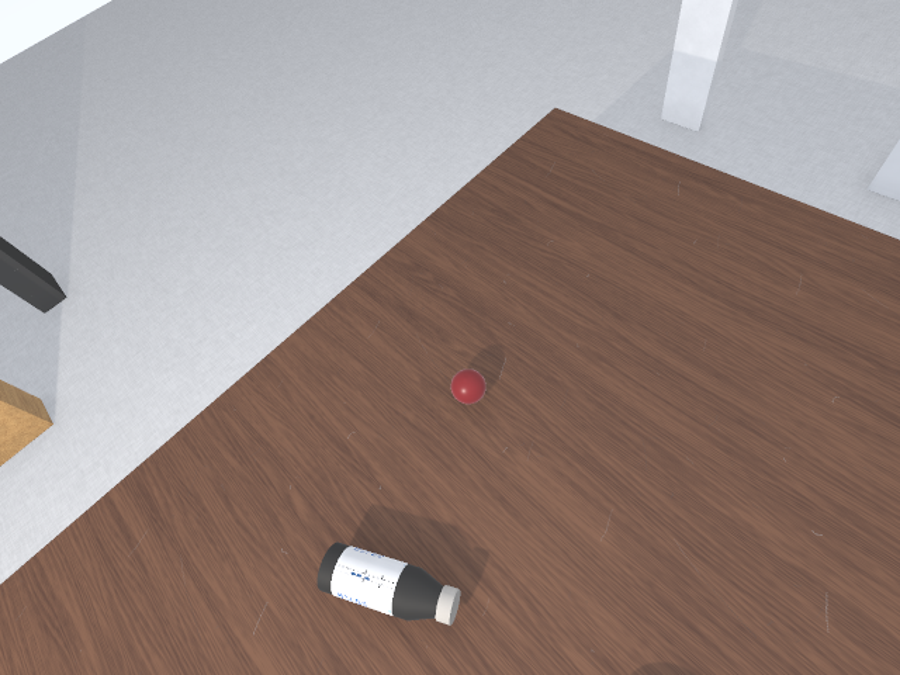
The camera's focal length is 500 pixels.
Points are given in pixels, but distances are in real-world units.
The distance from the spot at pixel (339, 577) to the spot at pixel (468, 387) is 22.3cm.
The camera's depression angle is 56°.
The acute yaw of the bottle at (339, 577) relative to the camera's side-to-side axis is 17°.
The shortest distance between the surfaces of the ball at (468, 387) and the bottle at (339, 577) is 17.3cm.
